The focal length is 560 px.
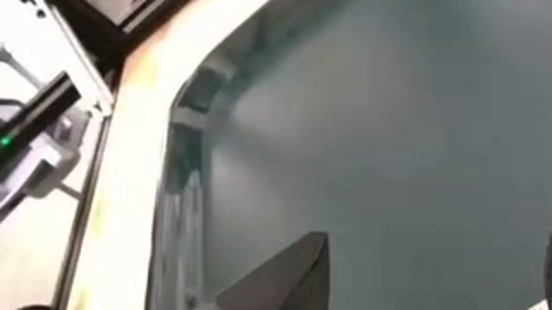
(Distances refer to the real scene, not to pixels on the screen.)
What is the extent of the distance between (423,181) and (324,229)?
5.9 cm

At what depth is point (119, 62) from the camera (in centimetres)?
70.2

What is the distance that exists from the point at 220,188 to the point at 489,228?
0.672 feet

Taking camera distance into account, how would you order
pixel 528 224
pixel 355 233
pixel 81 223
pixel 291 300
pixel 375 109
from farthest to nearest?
pixel 81 223 > pixel 375 109 > pixel 355 233 > pixel 528 224 > pixel 291 300

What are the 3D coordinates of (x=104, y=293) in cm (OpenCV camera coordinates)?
(-11.4, 9.5, 40.9)

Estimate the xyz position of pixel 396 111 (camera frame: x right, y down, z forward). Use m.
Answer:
(0.064, -0.023, 0.293)

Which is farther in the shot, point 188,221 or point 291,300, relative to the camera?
point 188,221

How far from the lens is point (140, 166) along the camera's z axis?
0.488 meters

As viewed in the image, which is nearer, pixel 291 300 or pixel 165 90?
pixel 291 300

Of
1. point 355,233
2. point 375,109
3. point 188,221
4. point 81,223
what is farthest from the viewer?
point 81,223

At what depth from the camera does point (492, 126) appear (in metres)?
0.239

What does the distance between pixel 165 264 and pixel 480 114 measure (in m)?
0.196

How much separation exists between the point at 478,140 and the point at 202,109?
0.265m

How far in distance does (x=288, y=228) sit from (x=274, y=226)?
12mm

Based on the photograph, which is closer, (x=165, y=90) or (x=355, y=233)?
(x=355, y=233)

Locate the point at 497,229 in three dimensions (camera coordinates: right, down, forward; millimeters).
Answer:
(87, 29, 208)

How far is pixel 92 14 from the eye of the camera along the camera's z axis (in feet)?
2.230

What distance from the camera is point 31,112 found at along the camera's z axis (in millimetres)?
761

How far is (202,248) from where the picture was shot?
354 mm

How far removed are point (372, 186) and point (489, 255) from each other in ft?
0.266

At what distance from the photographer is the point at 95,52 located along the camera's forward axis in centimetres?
69.7

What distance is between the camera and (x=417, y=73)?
0.979 ft

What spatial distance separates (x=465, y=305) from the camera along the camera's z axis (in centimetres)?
20.1
